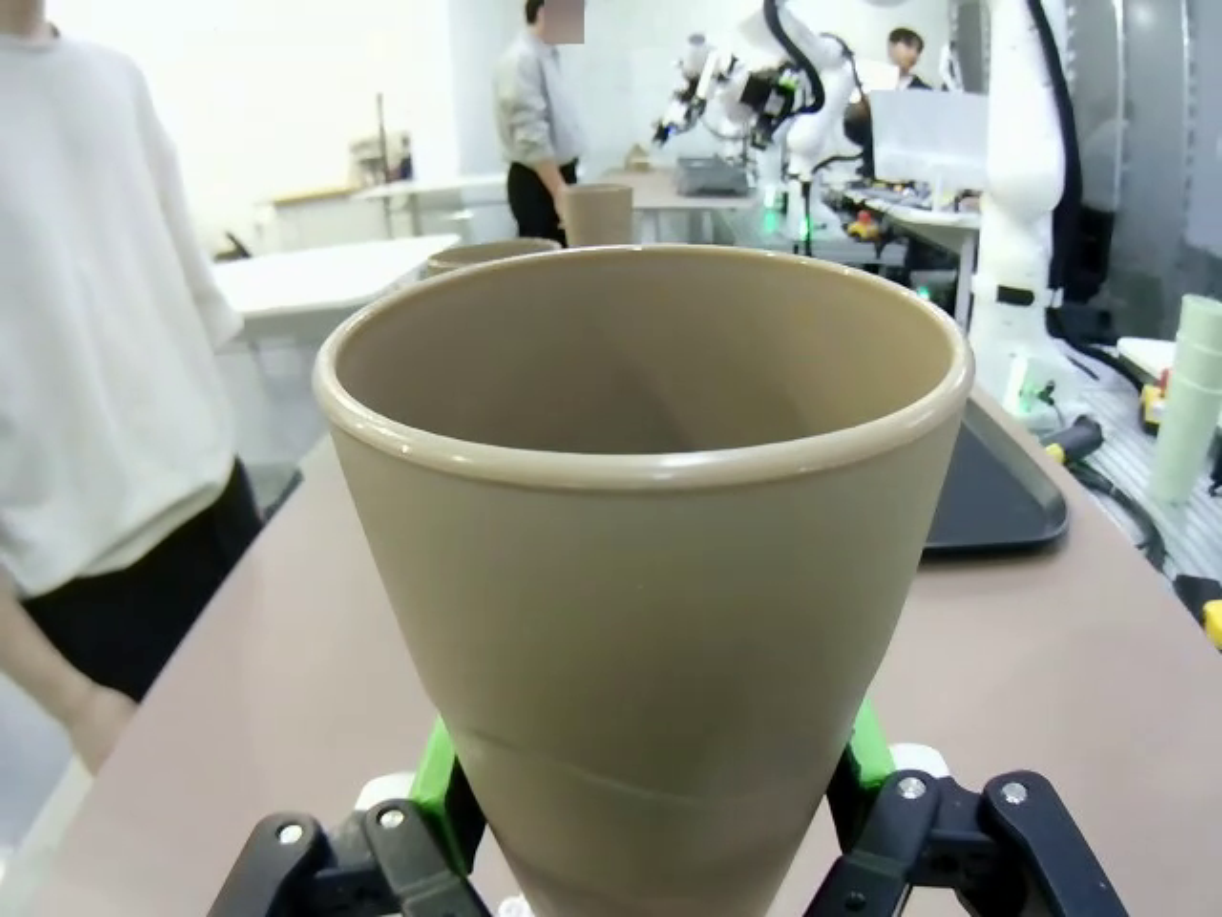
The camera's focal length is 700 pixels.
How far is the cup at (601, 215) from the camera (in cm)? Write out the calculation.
Actual span ≈ 8.2 cm
Edges: (562, 215), (632, 215)
Span in pixels = 632 − 562 = 70 px
Depth = focal length × actual span ÷ span in pixels = 700 × 8.2 ÷ 70 = 82.0 cm
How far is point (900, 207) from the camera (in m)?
2.190
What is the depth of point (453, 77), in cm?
339.5
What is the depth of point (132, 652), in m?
0.488
